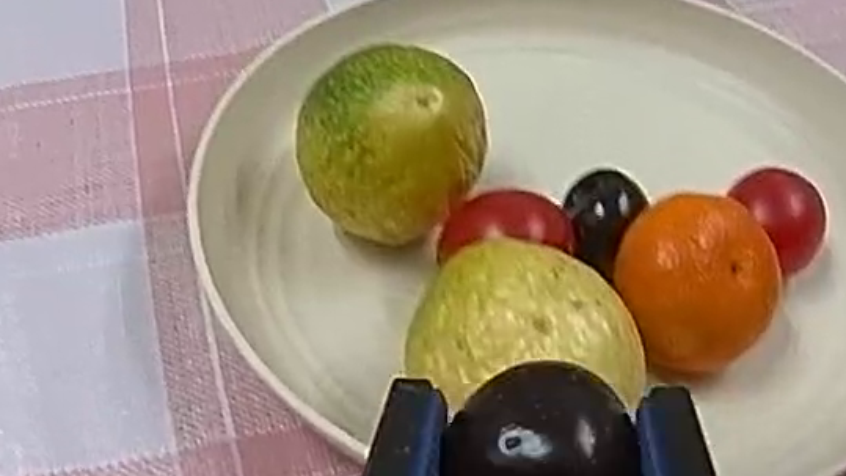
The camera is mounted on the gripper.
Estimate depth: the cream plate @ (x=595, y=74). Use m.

0.310

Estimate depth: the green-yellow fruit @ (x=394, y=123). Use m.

0.215

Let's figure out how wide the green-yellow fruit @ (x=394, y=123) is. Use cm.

4.3

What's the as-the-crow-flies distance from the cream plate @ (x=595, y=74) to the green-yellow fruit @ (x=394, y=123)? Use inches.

4.3

